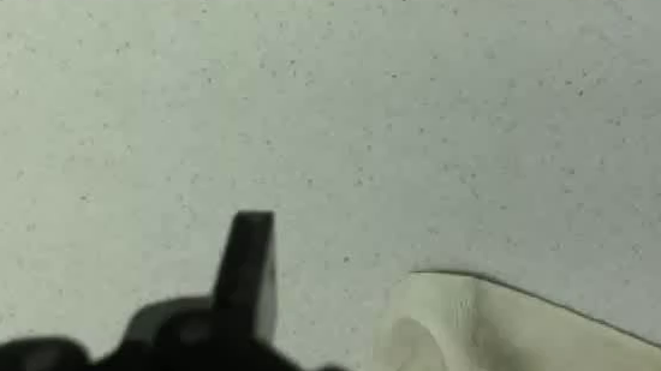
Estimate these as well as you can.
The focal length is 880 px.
Checking: how far is the spot at pixel (397, 282) from my camera right now in centimeters? Use a full sentence.
Answer: The depth of the spot at pixel (397, 282) is 47.6 centimetres.
Guess how far the cloth @ (587, 360) is from the lens. Measure in centimeters. Use a full sentence.
Answer: In camera coordinates, the cloth @ (587, 360) has a depth of 48.4 centimetres.
Please tell me the depth of the spot at pixel (403, 353) as seen from the camera. Measure in centimeters. Use a full sentence.
Answer: From the lens, the spot at pixel (403, 353) is about 48.4 centimetres away.
What's the distance from my viewpoint to the spot at pixel (53, 244) in centimeters? Use a full sentence.
Answer: The camera is separated from the spot at pixel (53, 244) by 47.7 centimetres.
